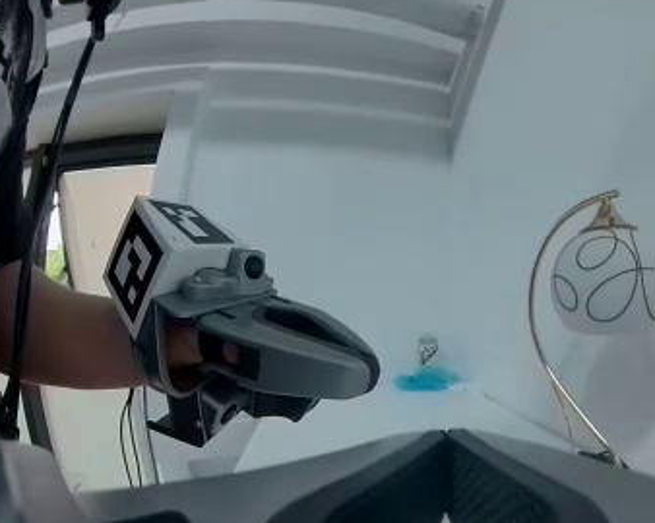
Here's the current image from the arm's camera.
Out of pixel (239, 349) and pixel (549, 31), which one is the farther away?
Pixel (549, 31)
Pixel (239, 349) and pixel (499, 171): distance (cm)?
75.2 cm
Depth ordering question: pixel (580, 109) in front of pixel (287, 365) relative to the camera? (yes/no)
No
Can you see whether pixel (499, 171) or pixel (450, 47) is farther from the camera?
Pixel (450, 47)
Please report the distance between the lens and pixel (458, 194). I need it in cm.
90.3 cm
Between pixel (287, 365) and pixel (458, 194), how far is it (cm)?
91.7 cm
What is the Euclidean distance between pixel (450, 47) and pixel (549, 31) (cm)?
57.1 cm
